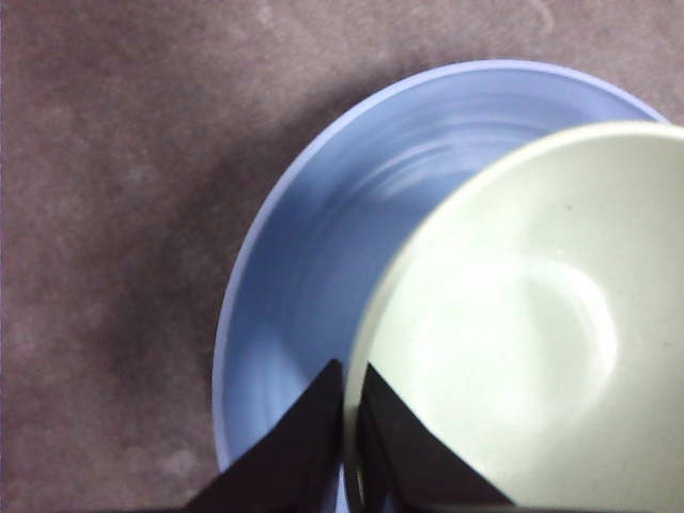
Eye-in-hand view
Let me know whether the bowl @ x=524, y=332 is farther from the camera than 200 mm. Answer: no
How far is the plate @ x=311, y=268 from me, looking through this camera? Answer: ~155 mm
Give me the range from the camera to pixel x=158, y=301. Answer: ~152 mm
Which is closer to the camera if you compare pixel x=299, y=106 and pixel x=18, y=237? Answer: pixel x=18, y=237
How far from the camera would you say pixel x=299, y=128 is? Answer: ~168 mm
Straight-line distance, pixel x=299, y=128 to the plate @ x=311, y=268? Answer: ~50 mm
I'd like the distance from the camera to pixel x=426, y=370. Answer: ~147 mm
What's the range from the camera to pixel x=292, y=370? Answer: ~150 mm
